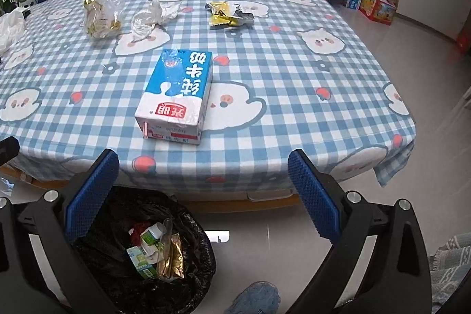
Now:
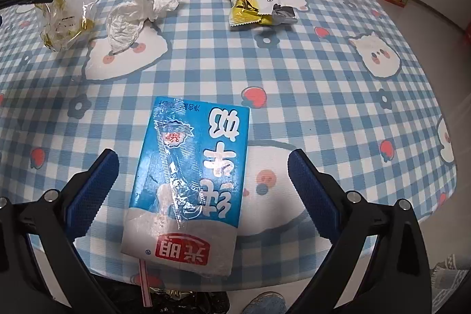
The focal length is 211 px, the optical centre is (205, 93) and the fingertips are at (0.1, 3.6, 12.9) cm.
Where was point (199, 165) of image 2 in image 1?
[183, 73]
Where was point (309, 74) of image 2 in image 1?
[260, 50]
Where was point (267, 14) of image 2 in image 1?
[234, 18]
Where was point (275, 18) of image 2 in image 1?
[239, 20]
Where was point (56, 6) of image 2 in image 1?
[98, 8]
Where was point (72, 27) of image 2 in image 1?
[105, 25]
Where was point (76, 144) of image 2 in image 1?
[108, 86]
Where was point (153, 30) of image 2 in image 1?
[160, 29]
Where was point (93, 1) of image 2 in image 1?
[121, 10]
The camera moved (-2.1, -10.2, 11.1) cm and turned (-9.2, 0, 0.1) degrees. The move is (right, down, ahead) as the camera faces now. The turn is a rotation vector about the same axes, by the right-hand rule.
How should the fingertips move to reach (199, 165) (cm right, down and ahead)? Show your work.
Match in image 1: (183, 73)
Lens distortion: small
Without the rotation = (183, 73) rotated by (9.2, 0, -0.1) degrees = (182, 38)
Parallax in y = 38 - 165 = -127 px
Pixels from centre = 38 - 93 = -55 px
Depth = (focal length · move down - pixels from centre · move ahead) / parallax = (211 · (-10.2) - (-55) · 11.1) / (-127) = (-2152.2 - (-610.5)) / (-127) = -1541.7 / (-127) = 12.1 cm
Right of the camera ≈ -0.4 cm
Down from the camera ≈ 4.3 cm
From the fingertips = (right, down, depth) - fingertips = (-0.4, 4.3, 12.1) - (0.1, 3.6, 12.9) = (-0.5, 0.7, -0.8) cm
Is that point where the fingertips would close? yes
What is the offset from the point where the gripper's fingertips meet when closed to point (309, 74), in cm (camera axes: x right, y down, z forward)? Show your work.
Match in image 1: (260, 50)
Lens distortion: noticeable, but triangulation still works here
Without the rotation = (260, 50) rotated by (9.2, 0, -0.1) degrees = (263, 13)
Parallax in y = 13 - 74 = -61 px
Pixels from centre = 13 - 93 = -80 px
Depth = (focal length · move down - pixels from centre · move ahead) / parallax = (211 · (-10.2) - (-80) · 11.1) / (-61) = (-2152.2 - (-888)) / (-61) = -1264.2 / (-61) = 20.7 cm
Right of the camera ≈ 11.2 cm
Down from the camera ≈ -2.1 cm
From the fingertips = (right, down, depth) - fingertips = (11.2, -2.1, 20.7) - (0.1, 3.6, 12.9) = (11.1, -5.7, 7.8) cm
Is that point where the fingertips would close? no
